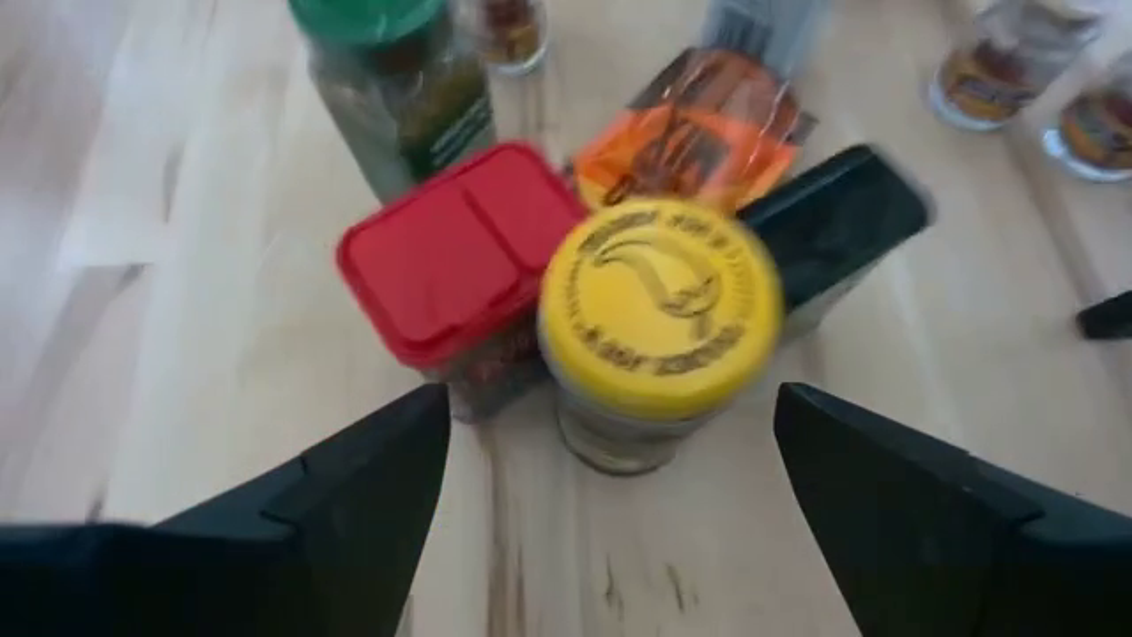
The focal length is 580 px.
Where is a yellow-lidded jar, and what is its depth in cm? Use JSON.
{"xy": [662, 289], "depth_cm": 11.7}
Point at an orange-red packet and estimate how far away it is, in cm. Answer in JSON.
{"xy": [701, 142], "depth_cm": 23.9}
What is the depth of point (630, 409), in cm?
11.6
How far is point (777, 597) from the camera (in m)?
0.194
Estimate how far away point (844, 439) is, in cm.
8.7
